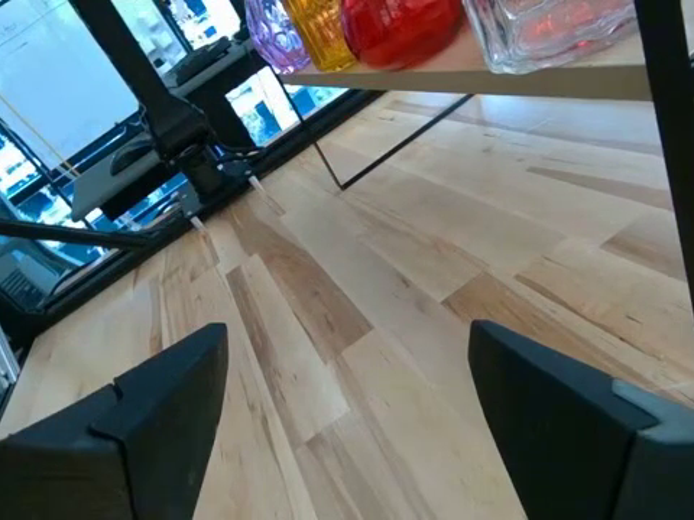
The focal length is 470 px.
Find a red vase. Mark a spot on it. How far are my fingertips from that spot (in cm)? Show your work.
Where the fingertips would meet: at (352, 341), depth ≈ 10.9 cm
Red vase: at (399, 31), depth ≈ 23.4 cm
Ahead = object depth - fingertip depth = 23.4 - 10.9 = 12.5 cm
Right of the fingertips ≈ 3.6 cm
Down from the fingertips ≈ -13.4 cm
Distance = sqrt(ahead^2 + right^2 + down^2) = sqrt(12.5^2 + 3.6^2 + (-13.4)^2) = 18.7 cm
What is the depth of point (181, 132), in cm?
65.2
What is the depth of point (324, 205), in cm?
53.7
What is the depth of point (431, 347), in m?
0.292
